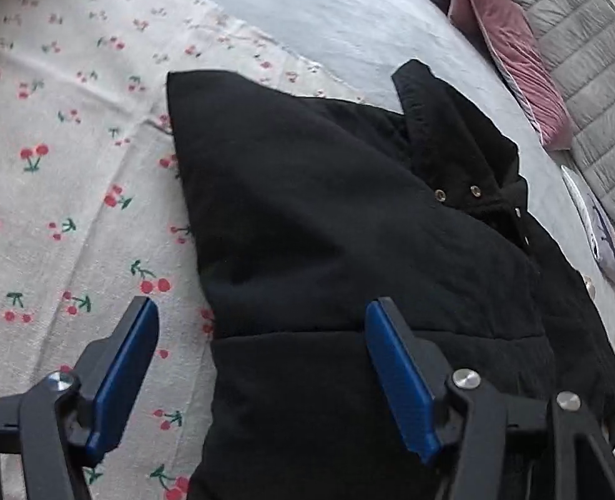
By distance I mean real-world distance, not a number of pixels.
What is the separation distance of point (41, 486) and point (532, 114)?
138.0cm

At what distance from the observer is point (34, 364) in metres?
0.15

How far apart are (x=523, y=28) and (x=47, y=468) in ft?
5.24

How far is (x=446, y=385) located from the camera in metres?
0.08

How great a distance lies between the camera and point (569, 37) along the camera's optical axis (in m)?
1.09

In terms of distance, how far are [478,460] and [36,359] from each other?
19.2cm

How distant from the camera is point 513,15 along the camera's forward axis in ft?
3.52

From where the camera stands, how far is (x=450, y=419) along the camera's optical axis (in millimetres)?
77

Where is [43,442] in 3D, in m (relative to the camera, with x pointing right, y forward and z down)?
(-0.048, 0.052, 0.038)

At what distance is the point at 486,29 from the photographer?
108.8cm

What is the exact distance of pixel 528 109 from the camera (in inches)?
41.99

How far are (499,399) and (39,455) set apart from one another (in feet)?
0.31

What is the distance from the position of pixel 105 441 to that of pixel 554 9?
5.956 ft

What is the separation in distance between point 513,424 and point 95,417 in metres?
0.10

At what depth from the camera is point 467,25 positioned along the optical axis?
1.13 meters

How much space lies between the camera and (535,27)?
1.17 meters

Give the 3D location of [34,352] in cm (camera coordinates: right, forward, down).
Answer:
(-13.5, 15.1, 5.7)

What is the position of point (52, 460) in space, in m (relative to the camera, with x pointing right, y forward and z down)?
(-0.043, 0.049, 0.040)
